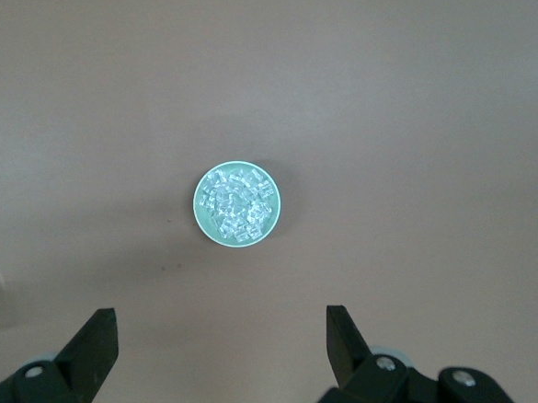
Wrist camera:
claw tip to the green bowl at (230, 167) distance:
39.2 centimeters
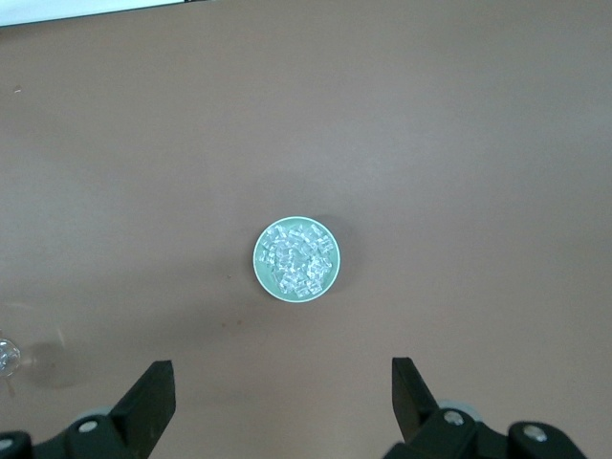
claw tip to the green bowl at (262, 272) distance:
42.7 centimeters
